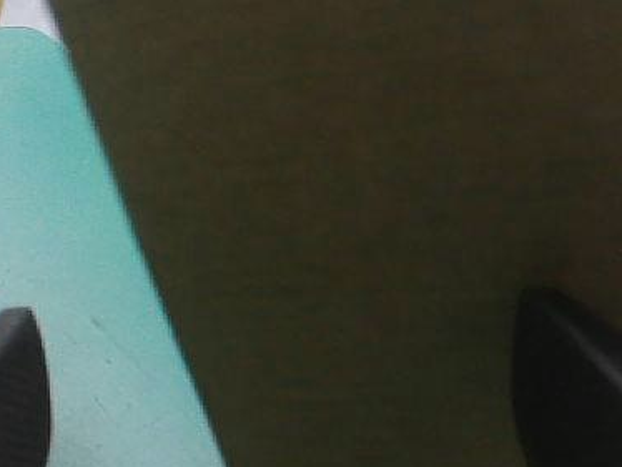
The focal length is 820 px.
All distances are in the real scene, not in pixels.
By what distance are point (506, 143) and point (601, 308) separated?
2.9cm

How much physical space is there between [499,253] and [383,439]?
0.137 feet

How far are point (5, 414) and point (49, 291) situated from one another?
0.458 m

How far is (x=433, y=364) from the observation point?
13.3 centimetres

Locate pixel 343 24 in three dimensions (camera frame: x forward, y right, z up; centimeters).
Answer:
(10.6, 0.4, 2.8)

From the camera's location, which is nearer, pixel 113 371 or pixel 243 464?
pixel 243 464

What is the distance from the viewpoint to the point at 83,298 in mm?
555

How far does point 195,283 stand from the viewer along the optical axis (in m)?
0.134

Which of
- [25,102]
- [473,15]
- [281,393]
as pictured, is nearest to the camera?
[473,15]

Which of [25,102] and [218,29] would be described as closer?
[218,29]

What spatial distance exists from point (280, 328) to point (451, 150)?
0.138 ft

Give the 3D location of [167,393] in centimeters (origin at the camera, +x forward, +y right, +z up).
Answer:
(54.4, -9.3, -10.3)

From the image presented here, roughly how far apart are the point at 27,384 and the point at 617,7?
0.089 metres

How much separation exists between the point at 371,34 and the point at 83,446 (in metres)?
0.421

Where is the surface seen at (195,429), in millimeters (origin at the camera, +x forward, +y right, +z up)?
(536, -74, -123)

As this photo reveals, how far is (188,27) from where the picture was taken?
0.360ft

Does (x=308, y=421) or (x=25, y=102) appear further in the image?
(x=25, y=102)

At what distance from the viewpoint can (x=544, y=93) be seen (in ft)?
0.351

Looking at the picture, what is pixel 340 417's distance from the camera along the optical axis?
143 millimetres

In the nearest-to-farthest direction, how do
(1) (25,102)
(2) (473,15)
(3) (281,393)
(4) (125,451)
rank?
(2) (473,15) → (3) (281,393) → (4) (125,451) → (1) (25,102)

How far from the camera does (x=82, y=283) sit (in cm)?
56.5

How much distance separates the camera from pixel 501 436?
13.7cm

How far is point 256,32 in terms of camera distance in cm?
10.9
